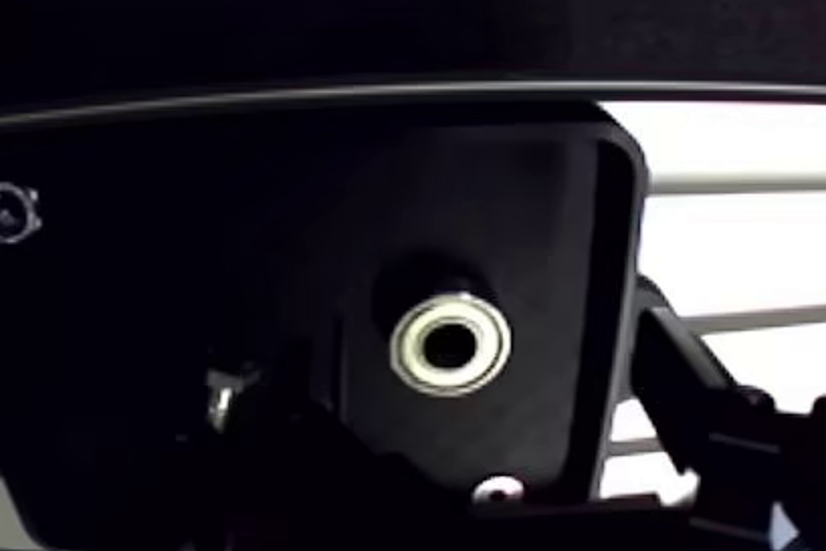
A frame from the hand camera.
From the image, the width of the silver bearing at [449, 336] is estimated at 3 centimeters.
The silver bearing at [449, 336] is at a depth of 22 centimeters.
